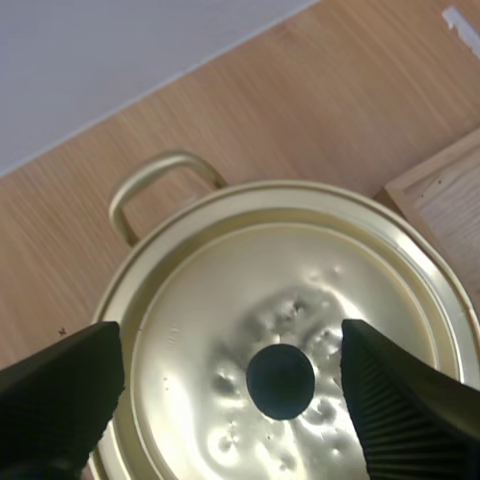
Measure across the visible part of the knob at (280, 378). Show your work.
Real span ≈ 2.7 cm
Opposite edges: (280, 344), (280, 420)
Span in the image = 420 - 344 = 76 px
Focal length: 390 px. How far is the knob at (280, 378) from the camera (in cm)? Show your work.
Distance = focal length × real span / span in the image = 390 × 2.7 / 76 = 13.9 cm
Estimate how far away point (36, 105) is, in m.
0.24
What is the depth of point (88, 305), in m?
0.24
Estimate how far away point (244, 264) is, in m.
0.18
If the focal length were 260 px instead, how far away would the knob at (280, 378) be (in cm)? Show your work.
Distance = focal length × real span / span in the image = 260 × 2.7 / 76 = 9.2 cm
